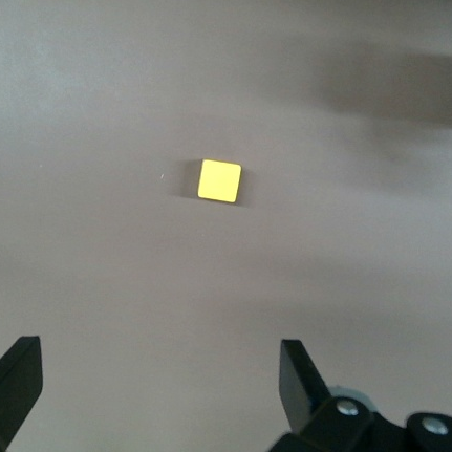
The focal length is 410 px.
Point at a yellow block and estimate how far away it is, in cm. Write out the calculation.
Location: (220, 176)
Edge pixels: (200, 178), (238, 184)
Span in pixels = sqrt((238 - 200)**2 + (184 - 178)**2) = 38 px
Physical span ~ 4.9 cm
Depth = focal length * physical span / span in pixels = 410 * 4.9 / 38 = 52.9 cm
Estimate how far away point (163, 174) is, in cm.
58.1
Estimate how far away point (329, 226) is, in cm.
59.0
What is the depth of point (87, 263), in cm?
59.8
